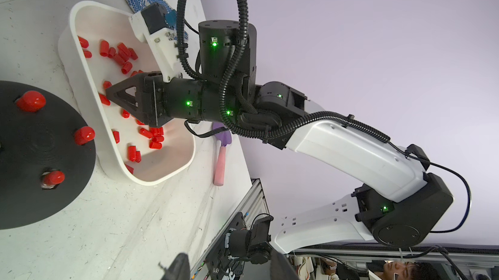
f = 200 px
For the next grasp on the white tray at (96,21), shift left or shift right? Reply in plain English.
Aligning the TCP with the white tray at (96,21) requires a shift to the left.
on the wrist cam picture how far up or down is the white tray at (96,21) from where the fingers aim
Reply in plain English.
For the arm to point straight at the white tray at (96,21), its up/down shift in the gripper's own frame is 11.1cm up.
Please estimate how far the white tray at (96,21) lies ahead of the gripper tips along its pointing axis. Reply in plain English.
The approach-axis offset between the TCP and the white tray at (96,21) is 28.4cm.
